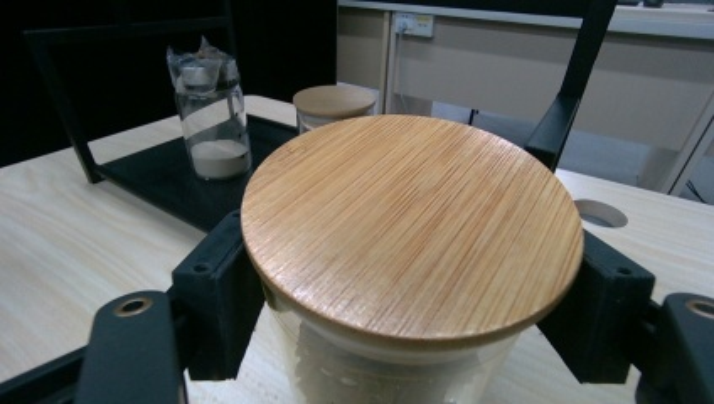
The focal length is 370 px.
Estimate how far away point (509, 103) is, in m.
1.512
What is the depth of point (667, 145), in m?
1.285
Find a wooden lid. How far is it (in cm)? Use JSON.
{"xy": [413, 231], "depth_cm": 5.9}
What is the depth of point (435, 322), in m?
0.047
